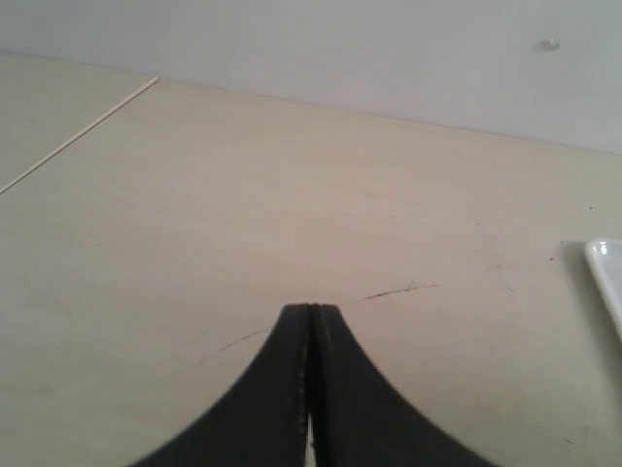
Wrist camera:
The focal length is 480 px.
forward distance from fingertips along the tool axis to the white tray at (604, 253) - 30.3 cm
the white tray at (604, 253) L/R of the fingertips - Right
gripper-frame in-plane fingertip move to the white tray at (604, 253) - 27.0 cm right, then 12.0 cm down
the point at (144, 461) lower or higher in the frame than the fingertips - Lower
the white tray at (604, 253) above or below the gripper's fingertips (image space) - Above
